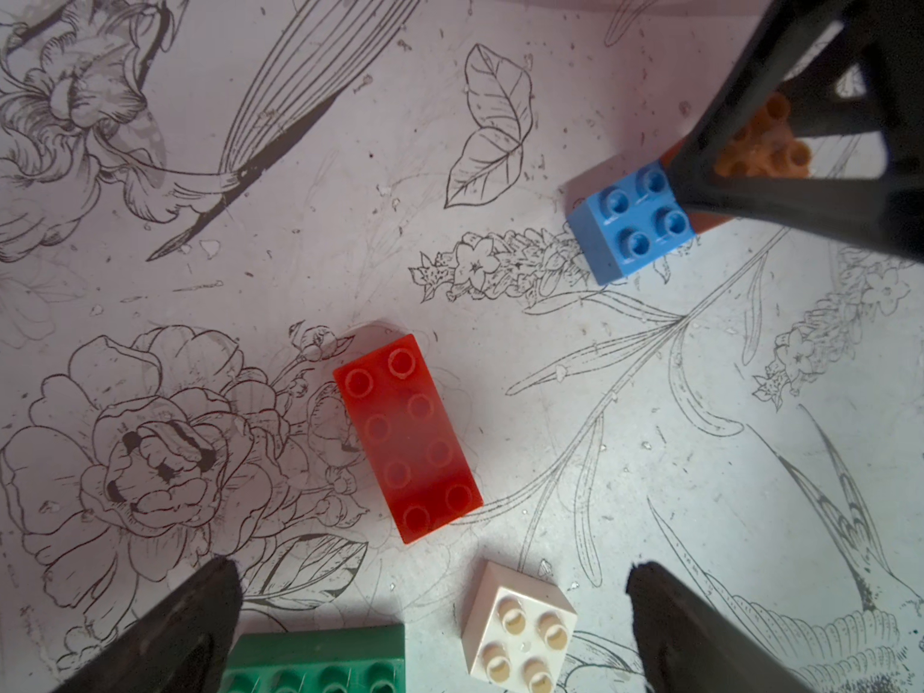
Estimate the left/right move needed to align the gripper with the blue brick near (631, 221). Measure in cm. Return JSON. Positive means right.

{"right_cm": 7.2}

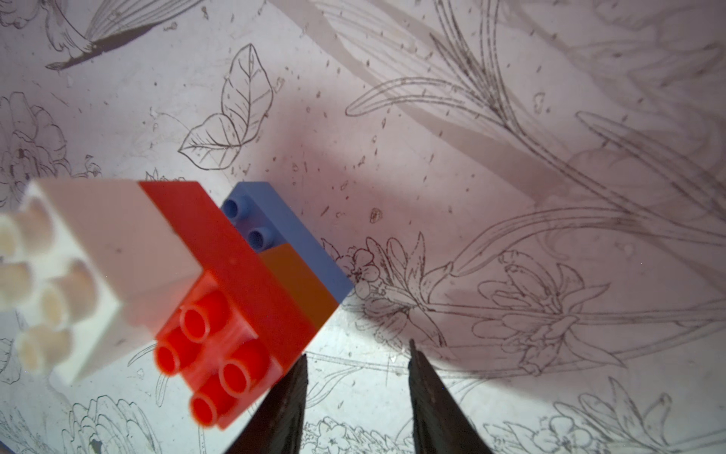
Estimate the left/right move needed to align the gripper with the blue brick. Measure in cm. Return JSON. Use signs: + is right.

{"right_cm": -4.1}

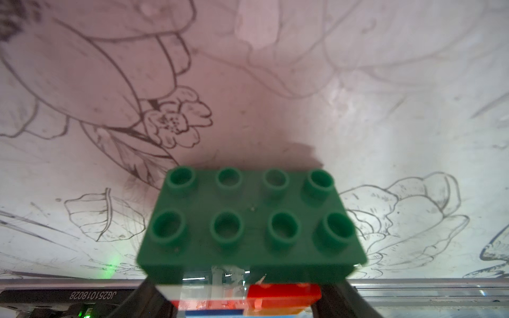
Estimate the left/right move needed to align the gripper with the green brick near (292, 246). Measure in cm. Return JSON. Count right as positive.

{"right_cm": 1.4}

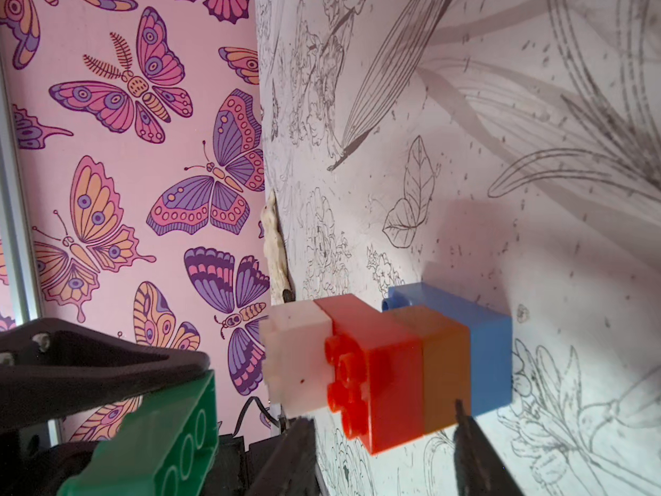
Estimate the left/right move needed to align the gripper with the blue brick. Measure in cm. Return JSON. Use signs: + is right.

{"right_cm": 3.7}

